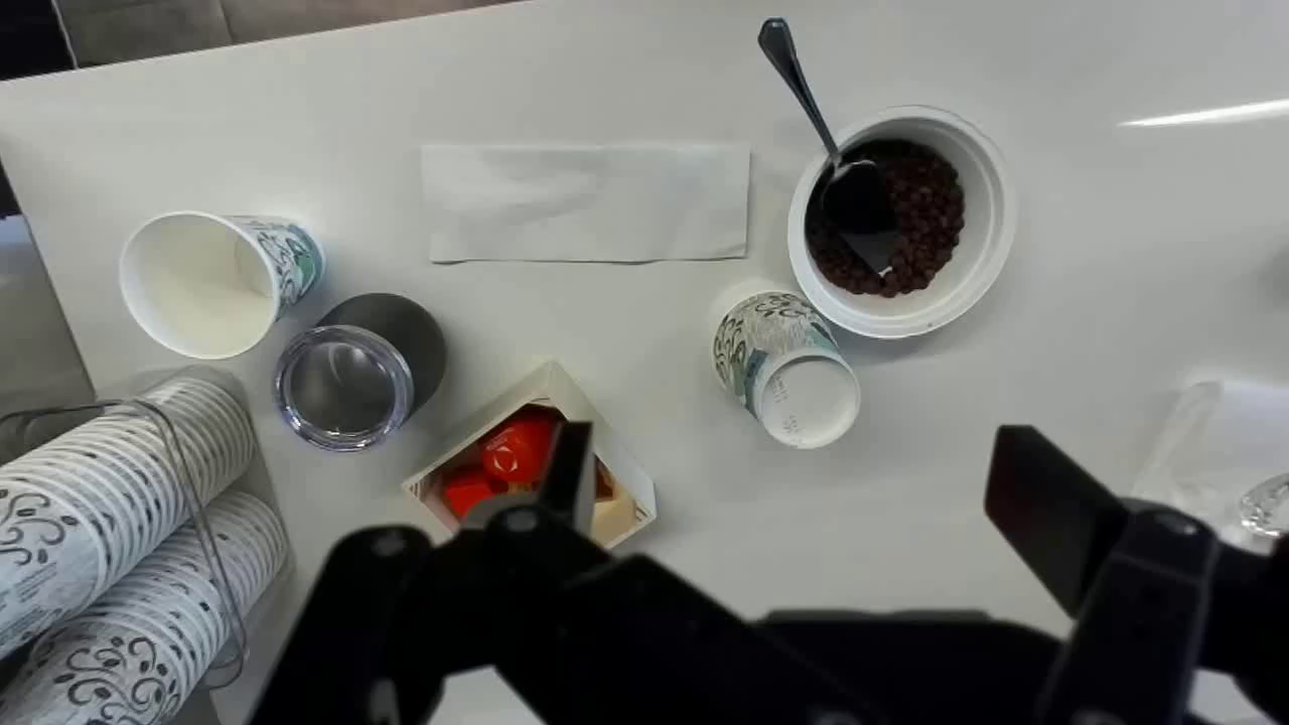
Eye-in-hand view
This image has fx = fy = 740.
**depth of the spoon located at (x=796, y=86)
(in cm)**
About 49.6 cm.

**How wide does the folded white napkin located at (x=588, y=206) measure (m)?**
About 0.083 m.

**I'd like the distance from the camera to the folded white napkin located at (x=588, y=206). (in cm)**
About 53.7 cm.

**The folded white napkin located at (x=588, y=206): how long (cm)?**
About 23.5 cm.

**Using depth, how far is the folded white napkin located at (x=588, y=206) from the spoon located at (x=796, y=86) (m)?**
About 0.165 m.

